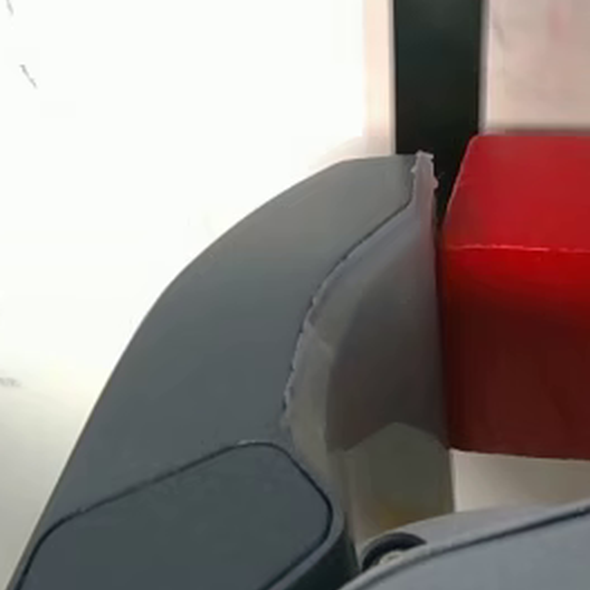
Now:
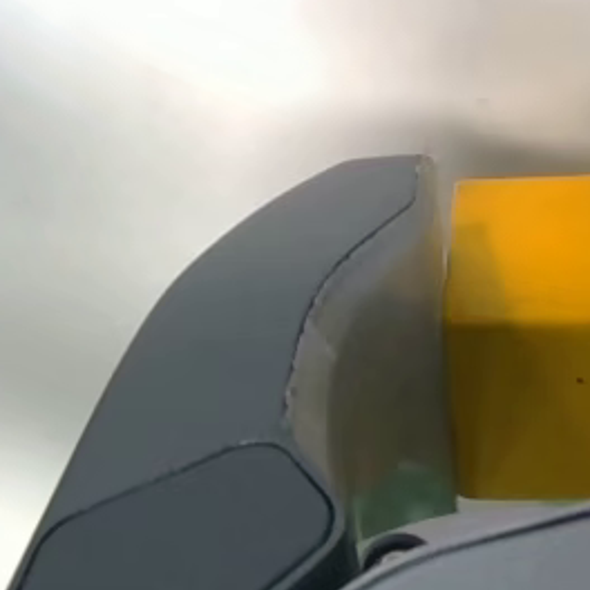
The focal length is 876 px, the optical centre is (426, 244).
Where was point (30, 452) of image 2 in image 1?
out of view
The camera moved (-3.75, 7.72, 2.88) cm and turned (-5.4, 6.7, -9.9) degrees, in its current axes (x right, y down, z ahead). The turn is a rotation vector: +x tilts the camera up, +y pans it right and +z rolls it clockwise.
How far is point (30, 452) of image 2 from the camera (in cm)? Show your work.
Match in image 1: out of view, so can't triangulate
Estimated depth ≈ 27.7 cm
